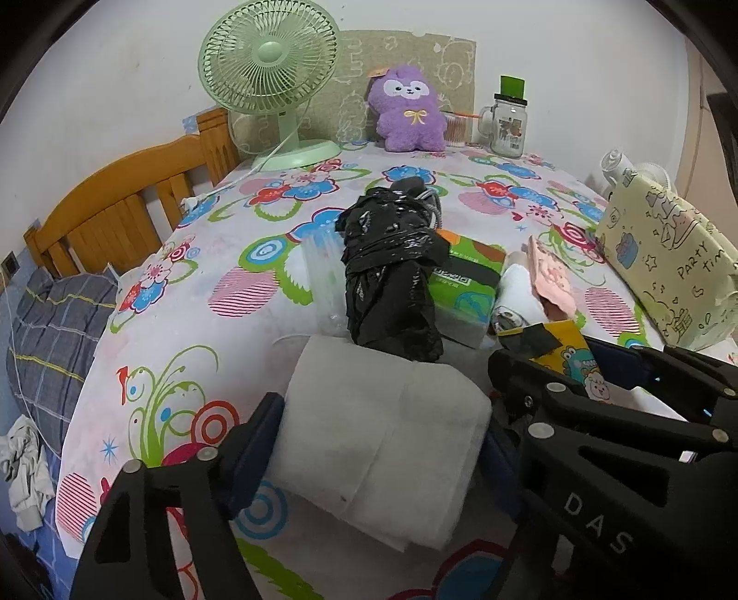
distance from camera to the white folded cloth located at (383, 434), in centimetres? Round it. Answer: around 9 centimetres
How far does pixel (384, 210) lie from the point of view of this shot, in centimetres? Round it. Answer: around 14 centimetres
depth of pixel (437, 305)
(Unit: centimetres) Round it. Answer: around 14 centimetres
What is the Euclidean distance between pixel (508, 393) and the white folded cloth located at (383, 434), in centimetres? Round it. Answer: around 5 centimetres
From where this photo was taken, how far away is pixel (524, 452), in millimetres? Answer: around 58 millimetres
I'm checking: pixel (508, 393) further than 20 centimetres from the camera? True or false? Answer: false
